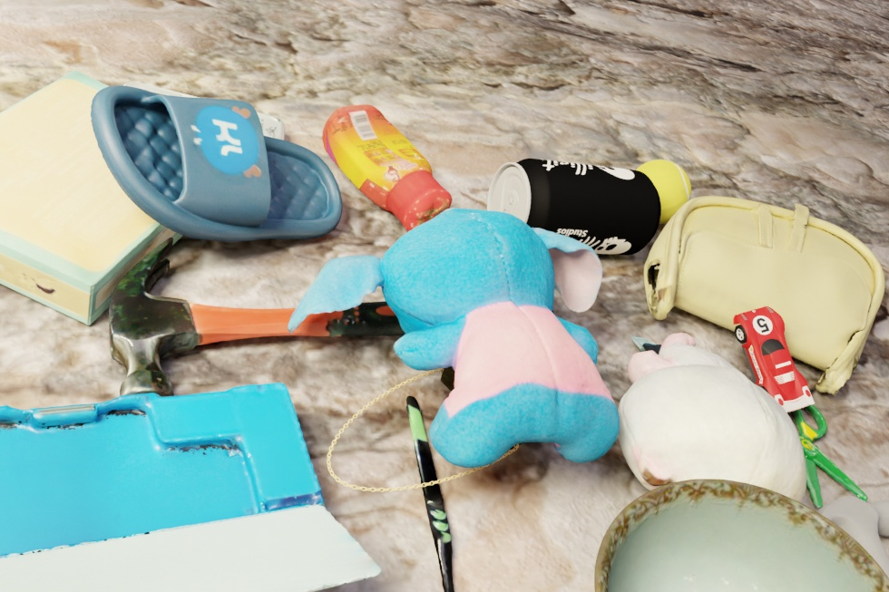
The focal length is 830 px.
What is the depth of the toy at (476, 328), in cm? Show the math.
Edge pixels: (290, 328), (587, 330)
True size ≈ 19.3 cm
Apparent size = √((587 - 290)² + (330 - 328)²) = 297 px
Distance from the camera = focal length · true size / apparent size = 830 · 19.3 / 297 = 53.9 cm
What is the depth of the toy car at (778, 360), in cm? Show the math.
Edge pixels: (751, 310), (791, 412)
True size ≈ 9.2 cm
Apparent size = √((791 - 751)² + (412 - 310)²) = 110 px
Distance from the camera = focal length · true size / apparent size = 830 · 9.2 / 110 = 69.4 cm
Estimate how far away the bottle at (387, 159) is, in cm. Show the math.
Edge pixels: (332, 113), (435, 215)
True size ≈ 12.6 cm
Apparent size = √((435 - 332)² + (215 - 113)²) = 145 px
Distance from the camera = focal length · true size / apparent size = 830 · 12.6 / 145 = 72.1 cm
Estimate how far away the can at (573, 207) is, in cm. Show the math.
Edge pixels: (488, 196), (660, 220)
True size ≈ 15.8 cm
Apparent size = √((660 - 488)² + (220 - 196)²) = 174 px
Distance from the camera = focal length · true size / apparent size = 830 · 15.8 / 174 = 75.4 cm
